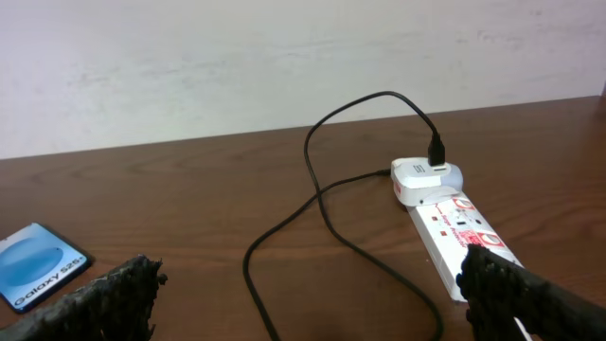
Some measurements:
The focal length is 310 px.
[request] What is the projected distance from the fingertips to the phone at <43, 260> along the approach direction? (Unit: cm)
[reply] About 20.0 cm.
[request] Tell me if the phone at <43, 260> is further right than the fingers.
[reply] No.
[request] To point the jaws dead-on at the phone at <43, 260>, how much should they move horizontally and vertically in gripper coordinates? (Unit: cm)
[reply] Left 29.6 cm, then down 16.9 cm.
